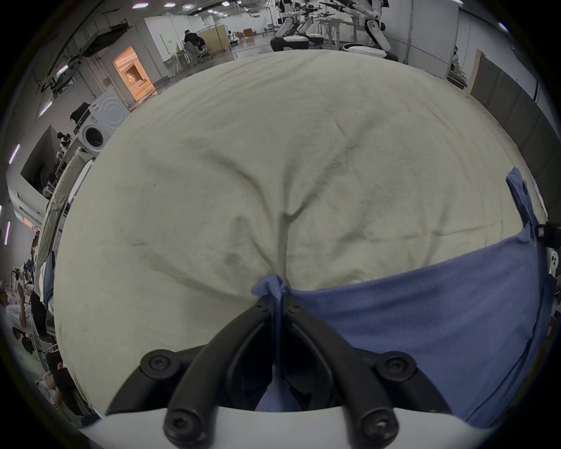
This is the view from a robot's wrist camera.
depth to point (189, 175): 14.4 cm
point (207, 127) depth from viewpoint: 17.9 cm
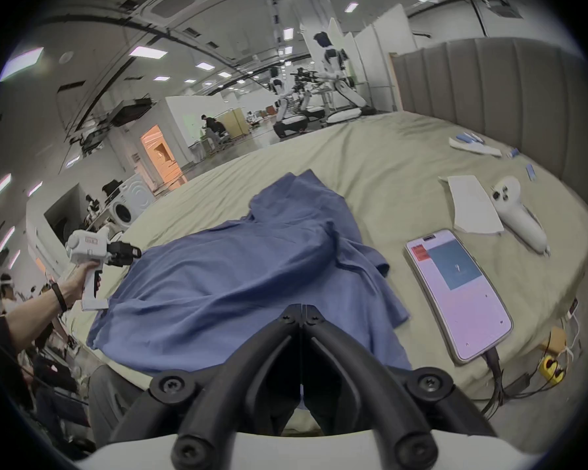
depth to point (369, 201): 29.5 cm
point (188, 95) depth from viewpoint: 587.8 cm
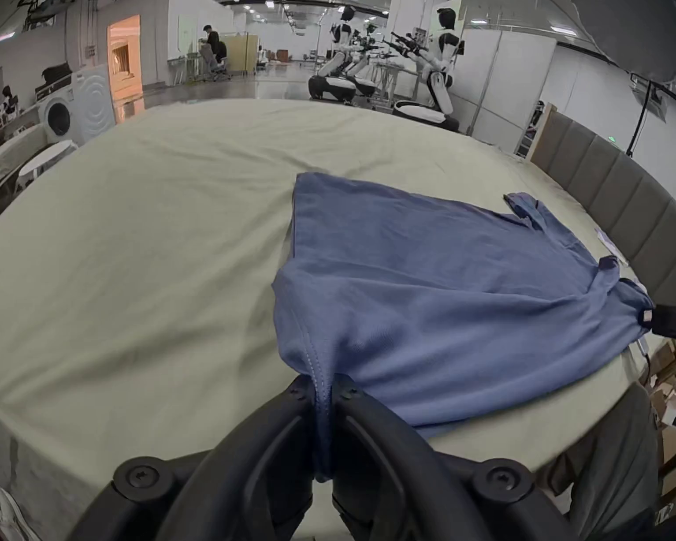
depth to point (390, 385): 14.5 cm
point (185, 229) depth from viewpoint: 24.3 cm
